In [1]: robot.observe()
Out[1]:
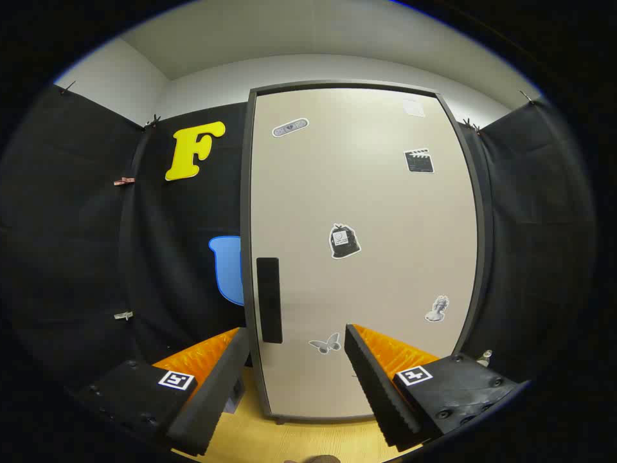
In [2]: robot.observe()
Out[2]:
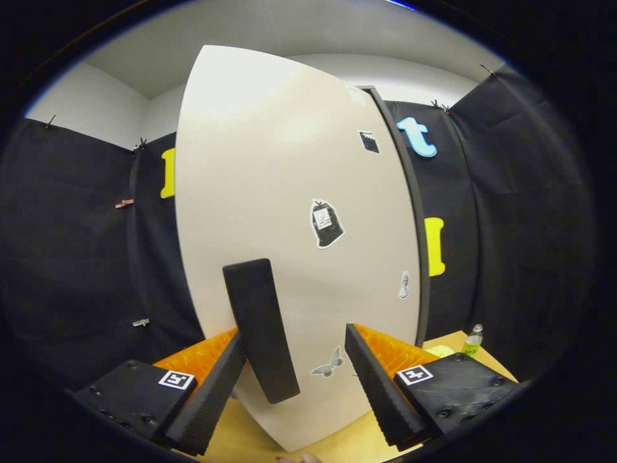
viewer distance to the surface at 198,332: 31.4 in
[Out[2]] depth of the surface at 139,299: 28.8 in
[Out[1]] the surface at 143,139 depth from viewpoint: 29.1 in
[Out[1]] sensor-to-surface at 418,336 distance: 11.3 in
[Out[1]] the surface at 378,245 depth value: 12.0 in
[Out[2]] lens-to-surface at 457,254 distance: 32.0 in
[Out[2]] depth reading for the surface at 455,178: 31.8 in
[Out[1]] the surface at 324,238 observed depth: 12.3 in
